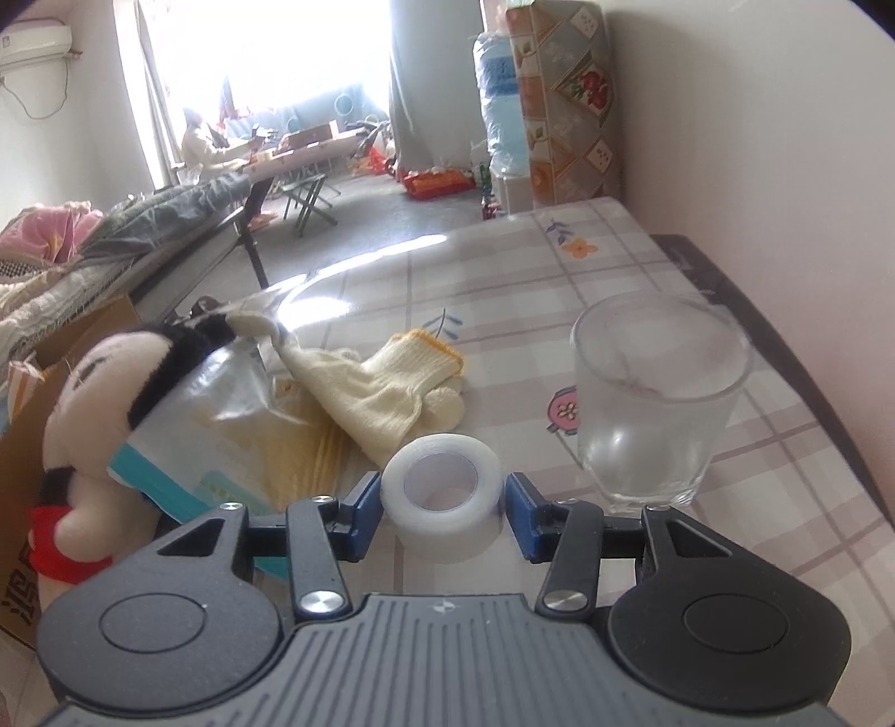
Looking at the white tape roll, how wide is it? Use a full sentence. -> A grasp on the white tape roll requires a jaw opening of about 3.7 cm.
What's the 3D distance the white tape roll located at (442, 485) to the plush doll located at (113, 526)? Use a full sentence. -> The actual distance between the white tape roll located at (442, 485) and the plush doll located at (113, 526) is close to 14.8 cm.
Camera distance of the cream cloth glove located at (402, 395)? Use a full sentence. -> Measured from the camera, the cream cloth glove located at (402, 395) is 23.1 cm away.
